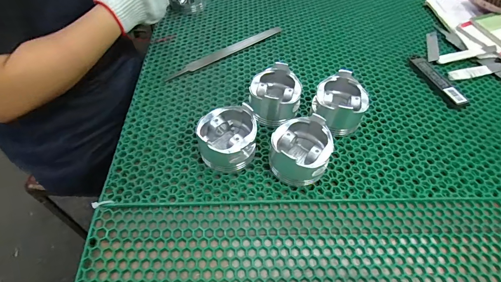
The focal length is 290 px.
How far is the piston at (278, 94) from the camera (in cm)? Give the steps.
Edge pixels: (276, 61), (276, 126)
True size ≈ 9.4 cm
Size in the image = 126 - 61 = 65 px
Distance = focal length × true size / size in the image = 290 × 9.4 / 65 = 41.9 cm
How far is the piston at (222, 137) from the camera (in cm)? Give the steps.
Edge pixels: (226, 106), (226, 173)
True size ≈ 8.5 cm
Size in the image = 173 - 106 = 67 px
Distance = focal length × true size / size in the image = 290 × 8.5 / 67 = 36.8 cm
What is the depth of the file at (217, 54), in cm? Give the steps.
Edge pixels: (165, 80), (281, 28)
True size ≈ 22.8 cm
Size in the image = √((281 - 165)² + (80 - 28)²) = 127 px
Distance = focal length × true size / size in the image = 290 × 22.8 / 127 = 52.1 cm
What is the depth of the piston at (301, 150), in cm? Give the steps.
Edge pixels: (301, 117), (301, 186)
True size ≈ 8.5 cm
Size in the image = 186 - 117 = 69 px
Distance = focal length × true size / size in the image = 290 × 8.5 / 69 = 35.7 cm
